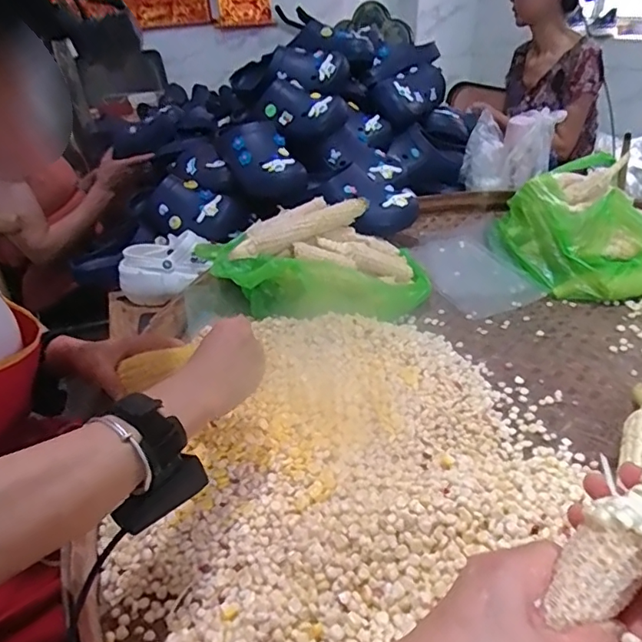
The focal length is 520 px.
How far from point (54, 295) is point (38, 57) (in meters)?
0.808

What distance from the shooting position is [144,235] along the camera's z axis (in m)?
1.029

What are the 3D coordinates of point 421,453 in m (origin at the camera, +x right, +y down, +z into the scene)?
(0.105, 0.138, 0.544)

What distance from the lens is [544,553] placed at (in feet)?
0.977

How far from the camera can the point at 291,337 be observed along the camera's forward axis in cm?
75.2

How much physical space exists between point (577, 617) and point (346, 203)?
0.675 m

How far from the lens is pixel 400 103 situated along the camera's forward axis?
3.807ft

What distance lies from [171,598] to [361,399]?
11.10 inches

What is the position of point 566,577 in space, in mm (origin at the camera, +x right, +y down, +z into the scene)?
(133, 139, 283)

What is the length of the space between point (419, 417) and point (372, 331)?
0.598 ft

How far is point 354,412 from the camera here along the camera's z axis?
59.6cm

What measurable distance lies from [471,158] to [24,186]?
3.227 feet

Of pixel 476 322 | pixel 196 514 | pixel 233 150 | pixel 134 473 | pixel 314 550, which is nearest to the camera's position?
pixel 134 473

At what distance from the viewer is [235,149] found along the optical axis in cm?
100.2

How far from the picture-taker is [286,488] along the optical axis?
51.1 centimetres

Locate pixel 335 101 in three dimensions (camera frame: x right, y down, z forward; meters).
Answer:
(0.029, -0.431, 1.024)

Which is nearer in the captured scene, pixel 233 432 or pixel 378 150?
pixel 233 432

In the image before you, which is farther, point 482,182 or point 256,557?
point 482,182

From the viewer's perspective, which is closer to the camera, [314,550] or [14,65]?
[314,550]

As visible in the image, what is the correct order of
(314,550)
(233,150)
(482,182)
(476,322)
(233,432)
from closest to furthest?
(314,550), (233,432), (476,322), (233,150), (482,182)

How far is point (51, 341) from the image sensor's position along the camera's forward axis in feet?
2.063

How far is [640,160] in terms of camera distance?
2.189 metres

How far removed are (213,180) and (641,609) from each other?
0.968 m
